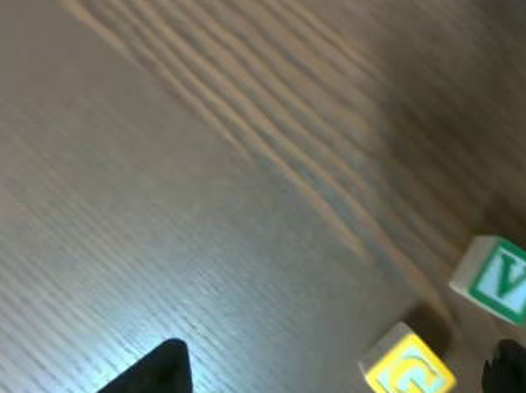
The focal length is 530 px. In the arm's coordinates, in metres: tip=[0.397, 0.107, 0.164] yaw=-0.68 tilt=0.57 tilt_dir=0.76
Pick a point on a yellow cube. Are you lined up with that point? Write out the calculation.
Yellow cube: at (408, 377)
Going straight down, the gripper lands at: (304, 290)
Gap right in the image ≈ 0.046 m
Gap up in the image ≈ -0.035 m
Image right, in the arm's axes = (cos(yaw), sin(yaw)) = (cos(-0.68), sin(-0.68)) = (0.778, -0.629)
Image up, in the arm's axes = (-sin(yaw), cos(yaw)) = (0.629, 0.778)
Move = gap right * image right + gap up * image up = 0.046 * (0.778, -0.629) + (-0.035) * (0.629, 0.778) = (0.014, -0.056) m
Goal = tip + move = (0.397, 0.107) + (0.014, -0.056) = (0.411, 0.051) m
Distance to move = sqrt(0.014^2 + (-0.056)^2) = 0.058 m
Lined up (within 0.02 m)? 0.058 >= 0.02, so no
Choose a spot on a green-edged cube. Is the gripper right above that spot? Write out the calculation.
Green-edged cube: at (500, 279)
Going straight down, the gripper lands at: (304, 290)
Gap right in the image ≈ 0.088 m
Gap up in the image ≈ 0.008 m
Image right, in the arm's axes = (cos(yaw), sin(yaw)) = (cos(-0.68), sin(-0.68)) = (0.778, -0.629)
Image up, in the arm's axes = (-sin(yaw), cos(yaw)) = (0.629, 0.778)
Move = gap right * image right + gap up * image up = 0.088 * (0.778, -0.629) + 0.008 * (0.629, 0.778) = (0.073, -0.049) m
Goal = tip + move = (0.397, 0.107) + (0.073, -0.049) = (0.470, 0.058) m
Distance to move = sqrt(0.073^2 + (-0.049)^2) = 0.088 m
Lined up (within 0.02 m)? 0.088 >= 0.02, so no
